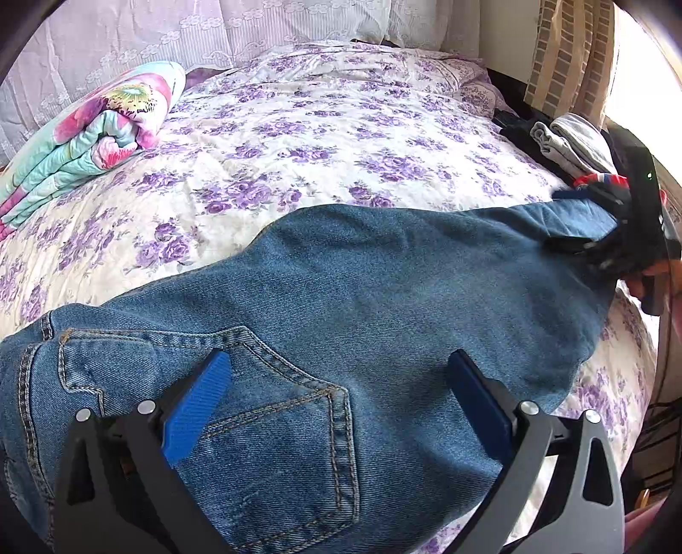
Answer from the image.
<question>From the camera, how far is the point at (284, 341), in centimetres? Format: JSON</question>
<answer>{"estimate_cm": 10.9}</answer>
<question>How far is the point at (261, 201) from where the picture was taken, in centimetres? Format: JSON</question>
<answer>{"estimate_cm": 19.3}</answer>
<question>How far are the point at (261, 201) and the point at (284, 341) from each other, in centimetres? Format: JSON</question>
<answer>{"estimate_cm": 12.7}</answer>
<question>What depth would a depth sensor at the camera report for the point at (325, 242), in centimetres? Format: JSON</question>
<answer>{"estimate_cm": 13.8}</answer>
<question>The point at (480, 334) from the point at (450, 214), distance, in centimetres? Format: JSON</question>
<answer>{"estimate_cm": 8.3}</answer>
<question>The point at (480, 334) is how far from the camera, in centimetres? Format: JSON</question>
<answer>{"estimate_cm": 12.3}</answer>
